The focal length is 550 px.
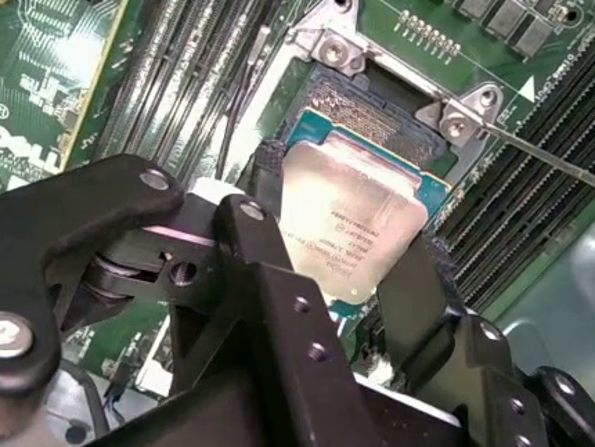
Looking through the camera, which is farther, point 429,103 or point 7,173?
point 7,173

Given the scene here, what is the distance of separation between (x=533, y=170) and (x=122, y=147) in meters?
0.140

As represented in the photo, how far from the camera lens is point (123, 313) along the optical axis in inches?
9.07

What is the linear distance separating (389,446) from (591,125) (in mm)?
149

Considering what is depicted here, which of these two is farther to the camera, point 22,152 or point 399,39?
point 22,152

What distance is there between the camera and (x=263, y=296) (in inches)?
3.29

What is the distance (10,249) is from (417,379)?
87 millimetres

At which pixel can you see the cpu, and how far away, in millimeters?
(353,206), 146 millimeters

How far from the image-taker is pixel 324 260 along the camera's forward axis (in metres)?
0.154

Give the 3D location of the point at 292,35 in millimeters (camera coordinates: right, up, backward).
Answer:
(-1, 57, -172)

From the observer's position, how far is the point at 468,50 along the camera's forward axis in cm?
17.3

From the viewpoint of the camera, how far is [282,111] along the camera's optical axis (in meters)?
0.184

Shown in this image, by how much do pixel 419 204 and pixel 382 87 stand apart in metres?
0.051

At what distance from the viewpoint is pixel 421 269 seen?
14.2 cm

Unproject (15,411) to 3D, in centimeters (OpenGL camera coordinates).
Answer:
(-3.1, -2.1, -5.9)

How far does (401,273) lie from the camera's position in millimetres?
150

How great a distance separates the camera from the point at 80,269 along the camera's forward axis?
0.294 feet

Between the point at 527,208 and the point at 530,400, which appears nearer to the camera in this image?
the point at 530,400
